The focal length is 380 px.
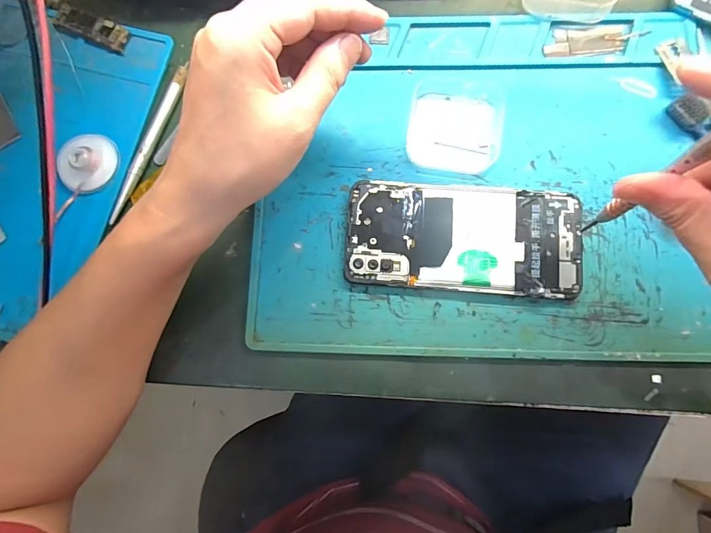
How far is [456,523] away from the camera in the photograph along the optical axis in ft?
1.216

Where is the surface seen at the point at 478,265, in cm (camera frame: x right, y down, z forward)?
(8.1, -0.1, 25.0)

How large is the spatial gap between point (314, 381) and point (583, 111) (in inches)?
10.50

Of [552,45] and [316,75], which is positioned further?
[552,45]

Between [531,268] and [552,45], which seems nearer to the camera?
[531,268]

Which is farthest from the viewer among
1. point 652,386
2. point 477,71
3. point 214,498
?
point 214,498

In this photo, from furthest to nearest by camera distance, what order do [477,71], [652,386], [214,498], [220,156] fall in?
1. [214,498]
2. [477,71]
3. [652,386]
4. [220,156]

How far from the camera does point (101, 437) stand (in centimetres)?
23.2

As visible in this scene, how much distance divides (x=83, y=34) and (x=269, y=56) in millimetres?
219

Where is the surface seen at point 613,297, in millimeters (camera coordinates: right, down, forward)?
(170, 20, 250)

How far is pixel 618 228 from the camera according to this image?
10.15 inches

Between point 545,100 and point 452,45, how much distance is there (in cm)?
8.0

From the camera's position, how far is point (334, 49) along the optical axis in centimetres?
19.7

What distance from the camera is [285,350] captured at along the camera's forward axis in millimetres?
253

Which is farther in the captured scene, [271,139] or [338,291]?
[338,291]

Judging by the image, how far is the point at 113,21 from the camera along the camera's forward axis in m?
0.292

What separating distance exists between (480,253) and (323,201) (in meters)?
0.113

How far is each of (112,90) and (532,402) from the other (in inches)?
14.52

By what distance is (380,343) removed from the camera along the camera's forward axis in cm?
25.1

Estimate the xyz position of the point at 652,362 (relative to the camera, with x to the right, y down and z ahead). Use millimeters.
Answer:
(187, 60, 239)

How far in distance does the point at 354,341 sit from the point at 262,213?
0.111 metres

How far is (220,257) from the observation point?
0.879 feet

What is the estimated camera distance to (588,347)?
245 mm
